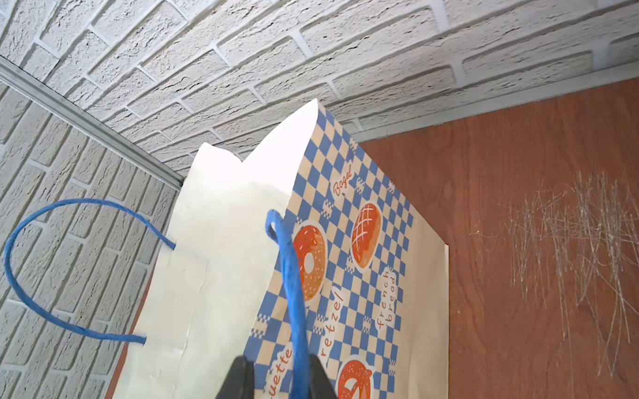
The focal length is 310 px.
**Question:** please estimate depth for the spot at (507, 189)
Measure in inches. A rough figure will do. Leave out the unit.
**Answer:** 16

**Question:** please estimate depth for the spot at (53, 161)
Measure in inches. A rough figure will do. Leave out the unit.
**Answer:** 26

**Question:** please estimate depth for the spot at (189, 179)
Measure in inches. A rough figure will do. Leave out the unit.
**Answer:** 11

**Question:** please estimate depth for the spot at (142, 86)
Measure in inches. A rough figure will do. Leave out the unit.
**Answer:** 23

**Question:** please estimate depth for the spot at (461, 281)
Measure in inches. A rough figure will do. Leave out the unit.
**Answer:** 15

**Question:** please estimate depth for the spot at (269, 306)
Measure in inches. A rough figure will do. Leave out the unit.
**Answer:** 6

